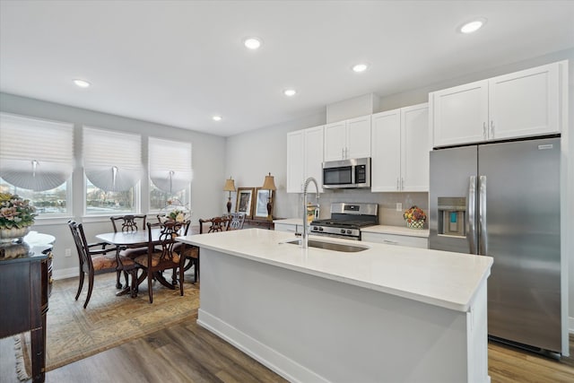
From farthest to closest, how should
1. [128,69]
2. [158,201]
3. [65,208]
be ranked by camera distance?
[158,201]
[65,208]
[128,69]

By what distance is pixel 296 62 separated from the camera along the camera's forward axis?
279 centimetres

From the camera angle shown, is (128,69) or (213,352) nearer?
(213,352)

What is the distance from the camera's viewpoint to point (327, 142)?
400 cm

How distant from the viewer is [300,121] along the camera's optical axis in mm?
4844

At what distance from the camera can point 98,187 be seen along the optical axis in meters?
4.54

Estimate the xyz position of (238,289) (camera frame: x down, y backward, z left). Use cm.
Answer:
(84, -233, 42)

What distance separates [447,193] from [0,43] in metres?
4.38

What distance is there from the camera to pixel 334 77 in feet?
10.4

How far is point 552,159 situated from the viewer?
7.03 ft

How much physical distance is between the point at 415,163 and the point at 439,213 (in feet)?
2.44

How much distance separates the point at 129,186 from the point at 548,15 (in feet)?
18.8

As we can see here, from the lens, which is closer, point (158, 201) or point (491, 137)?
point (491, 137)

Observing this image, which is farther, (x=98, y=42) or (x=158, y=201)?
(x=158, y=201)

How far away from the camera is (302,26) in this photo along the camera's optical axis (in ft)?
7.23

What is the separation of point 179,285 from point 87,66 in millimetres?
2826

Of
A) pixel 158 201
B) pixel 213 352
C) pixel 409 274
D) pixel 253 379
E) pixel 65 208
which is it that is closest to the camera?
pixel 409 274

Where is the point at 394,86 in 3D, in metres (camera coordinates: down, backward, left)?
(-1.33, -3.42, -1.36)

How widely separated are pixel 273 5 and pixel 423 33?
1.30 metres

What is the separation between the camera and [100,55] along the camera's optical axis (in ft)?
8.72

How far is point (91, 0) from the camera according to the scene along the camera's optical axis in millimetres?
1916

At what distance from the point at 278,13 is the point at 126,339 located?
119 inches

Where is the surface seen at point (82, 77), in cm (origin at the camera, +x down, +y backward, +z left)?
(-134, -317, 239)
